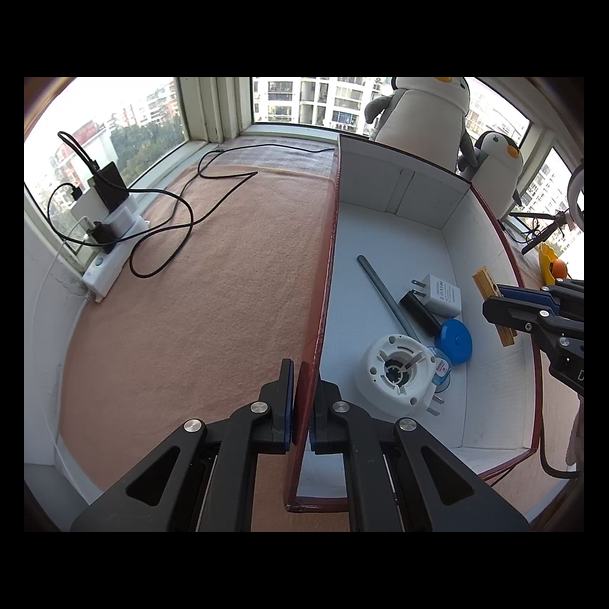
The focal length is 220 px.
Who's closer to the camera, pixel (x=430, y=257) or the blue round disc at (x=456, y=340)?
The blue round disc at (x=456, y=340).
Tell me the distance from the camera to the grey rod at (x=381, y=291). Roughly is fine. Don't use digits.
Eight inches.
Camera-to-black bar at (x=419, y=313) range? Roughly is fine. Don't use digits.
Eight inches.
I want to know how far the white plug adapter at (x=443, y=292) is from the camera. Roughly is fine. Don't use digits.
Eight inches.
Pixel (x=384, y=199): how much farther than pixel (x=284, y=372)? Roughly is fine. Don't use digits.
Six inches.
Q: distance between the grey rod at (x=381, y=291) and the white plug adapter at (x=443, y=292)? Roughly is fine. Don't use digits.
Three inches.
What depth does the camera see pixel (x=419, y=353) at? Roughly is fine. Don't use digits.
Five inches.
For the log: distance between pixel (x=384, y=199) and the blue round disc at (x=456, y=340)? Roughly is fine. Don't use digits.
Eight inches.
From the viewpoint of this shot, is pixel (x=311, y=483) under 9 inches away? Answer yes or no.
Yes.
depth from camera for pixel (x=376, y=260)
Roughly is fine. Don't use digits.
Nine inches.
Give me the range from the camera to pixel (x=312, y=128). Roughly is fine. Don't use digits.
Fourteen inches.
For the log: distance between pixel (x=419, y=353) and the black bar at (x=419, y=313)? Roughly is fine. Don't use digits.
Three inches.
